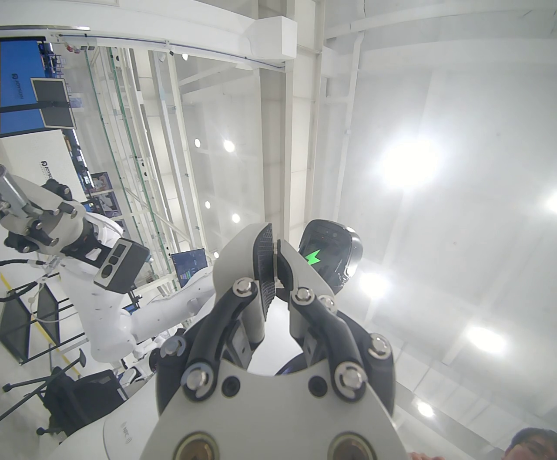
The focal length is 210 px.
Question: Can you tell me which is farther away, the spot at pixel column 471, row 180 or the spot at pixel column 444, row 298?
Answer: the spot at pixel column 444, row 298

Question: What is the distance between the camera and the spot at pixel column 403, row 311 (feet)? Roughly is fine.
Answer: roughly 13 feet

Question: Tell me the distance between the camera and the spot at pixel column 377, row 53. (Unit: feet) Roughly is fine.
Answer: roughly 10 feet

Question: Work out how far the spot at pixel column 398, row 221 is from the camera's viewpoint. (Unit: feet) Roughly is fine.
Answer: roughly 12 feet

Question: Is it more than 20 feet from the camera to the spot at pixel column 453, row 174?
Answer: no

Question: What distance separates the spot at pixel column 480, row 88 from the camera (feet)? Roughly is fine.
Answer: roughly 8 feet

